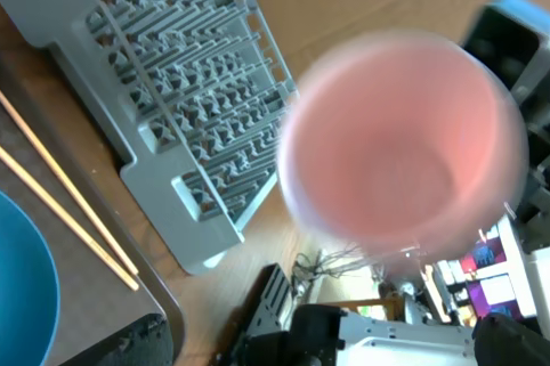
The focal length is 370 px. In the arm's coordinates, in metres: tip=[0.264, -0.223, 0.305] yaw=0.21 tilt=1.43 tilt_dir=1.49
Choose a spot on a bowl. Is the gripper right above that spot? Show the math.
Bowl: pixel (2, 257)
Spot straight below the gripper: left of the picture
Offset right in the picture ≈ 0.013 m
Offset up in the picture ≈ 0.127 m
Picture right, in the arm's axes = (cos(yaw), sin(yaw)) = (cos(0.21), sin(0.21)) = (0.978, 0.208)
Picture up, in the arm's axes = (-sin(yaw), cos(yaw)) = (-0.208, 0.978)
Move = offset right * picture right + offset up * picture up = 0.013 * (0.978, 0.208) + 0.127 * (-0.208, 0.978) = (-0.014, 0.127) m
Goal = tip + move = (0.264, -0.223) + (-0.014, 0.127) = (0.250, -0.096) m
Length of the move = sqrt((-0.014)^2 + 0.127^2) = 0.128 m
Lined up (within 0.02 m)? 0.128 >= 0.02, so no
